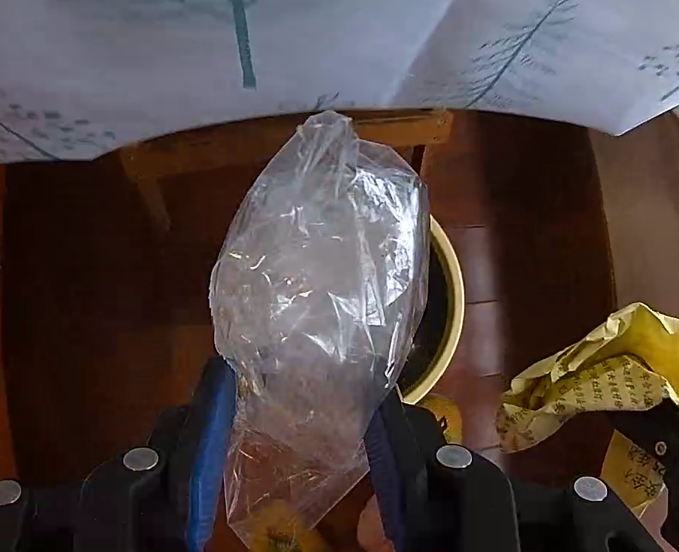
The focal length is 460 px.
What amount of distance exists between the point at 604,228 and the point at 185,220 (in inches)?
28.15

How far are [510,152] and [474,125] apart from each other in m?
0.083

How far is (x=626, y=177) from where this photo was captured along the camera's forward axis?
63.8 cm

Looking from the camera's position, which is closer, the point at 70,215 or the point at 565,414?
the point at 565,414

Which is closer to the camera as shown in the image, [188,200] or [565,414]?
[565,414]

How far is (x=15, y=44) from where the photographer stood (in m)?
0.096

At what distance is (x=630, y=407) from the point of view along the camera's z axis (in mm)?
128

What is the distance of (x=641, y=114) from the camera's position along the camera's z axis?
220 mm

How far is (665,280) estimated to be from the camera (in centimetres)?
55.8

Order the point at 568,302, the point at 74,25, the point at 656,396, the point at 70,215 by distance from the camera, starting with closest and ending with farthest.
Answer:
the point at 74,25 → the point at 656,396 → the point at 70,215 → the point at 568,302

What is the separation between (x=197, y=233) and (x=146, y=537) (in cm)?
66.6

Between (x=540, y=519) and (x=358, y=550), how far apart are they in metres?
0.646

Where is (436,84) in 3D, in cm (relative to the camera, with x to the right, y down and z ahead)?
(4.2, -7.9, 17.9)

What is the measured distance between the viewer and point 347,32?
0.133 metres

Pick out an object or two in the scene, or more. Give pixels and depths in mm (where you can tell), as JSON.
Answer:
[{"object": "crumpled clear plastic bag", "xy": [323, 285]}, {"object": "round cream-rimmed trash bin", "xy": [447, 315], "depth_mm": 470}, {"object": "yellow bag", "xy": [605, 375], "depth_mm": 134}]

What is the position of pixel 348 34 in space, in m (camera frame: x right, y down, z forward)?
(0.004, -0.077, 0.134)

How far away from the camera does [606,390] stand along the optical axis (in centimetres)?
13.2

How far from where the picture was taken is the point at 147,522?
0.063 metres
